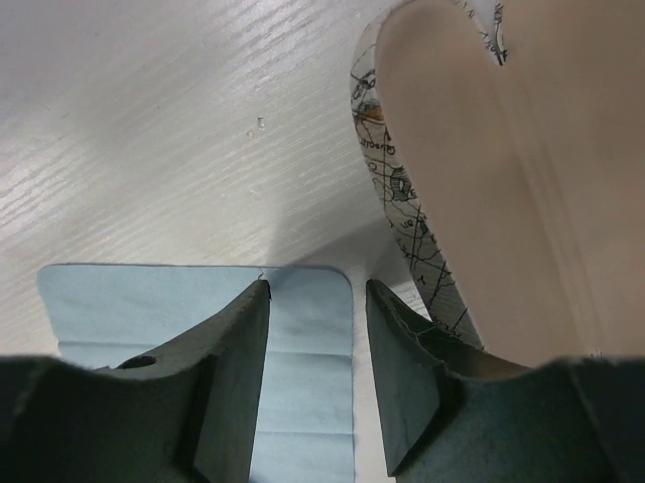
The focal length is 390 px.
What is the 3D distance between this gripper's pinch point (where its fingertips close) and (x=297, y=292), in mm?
11

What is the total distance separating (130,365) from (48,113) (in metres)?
0.113

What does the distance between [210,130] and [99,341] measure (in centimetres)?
11.5

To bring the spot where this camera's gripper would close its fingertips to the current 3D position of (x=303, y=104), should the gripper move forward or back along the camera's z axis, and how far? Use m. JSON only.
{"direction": "back", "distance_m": 0.023}

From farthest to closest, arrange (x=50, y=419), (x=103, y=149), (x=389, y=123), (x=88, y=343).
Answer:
(x=88, y=343) > (x=103, y=149) > (x=389, y=123) > (x=50, y=419)

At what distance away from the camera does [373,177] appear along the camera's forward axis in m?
0.084

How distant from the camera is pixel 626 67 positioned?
0.106 m

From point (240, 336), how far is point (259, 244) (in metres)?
0.061

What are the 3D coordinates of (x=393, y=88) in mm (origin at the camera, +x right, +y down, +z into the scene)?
(14, -31, 77)

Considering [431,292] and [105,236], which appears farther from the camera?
[105,236]

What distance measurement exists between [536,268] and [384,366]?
2.39 inches

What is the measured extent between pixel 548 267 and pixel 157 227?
14.2 cm

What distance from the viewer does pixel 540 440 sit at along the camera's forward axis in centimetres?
3.8

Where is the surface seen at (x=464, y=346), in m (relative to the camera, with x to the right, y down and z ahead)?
(0.031, 0.023, 0.085)

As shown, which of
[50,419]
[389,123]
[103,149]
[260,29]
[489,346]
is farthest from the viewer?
[103,149]

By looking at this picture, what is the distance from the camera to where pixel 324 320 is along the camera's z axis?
0.160 meters

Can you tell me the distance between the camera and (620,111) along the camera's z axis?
0.111 meters

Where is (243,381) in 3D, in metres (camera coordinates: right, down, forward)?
(-0.019, 0.033, 0.094)

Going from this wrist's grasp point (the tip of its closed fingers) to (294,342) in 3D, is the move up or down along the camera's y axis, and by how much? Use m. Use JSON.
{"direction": "down", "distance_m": 0.026}

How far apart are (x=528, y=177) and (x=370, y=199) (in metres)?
0.050

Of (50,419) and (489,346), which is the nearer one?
(50,419)

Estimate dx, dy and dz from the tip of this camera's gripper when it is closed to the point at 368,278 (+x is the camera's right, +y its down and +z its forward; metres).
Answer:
(0.019, -0.003, 0.001)

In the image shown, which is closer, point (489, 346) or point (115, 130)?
point (489, 346)

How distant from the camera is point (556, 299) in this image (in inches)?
5.22

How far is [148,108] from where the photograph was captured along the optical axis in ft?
0.436

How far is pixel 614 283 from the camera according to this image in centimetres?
13.1

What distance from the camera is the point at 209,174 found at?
0.460 feet
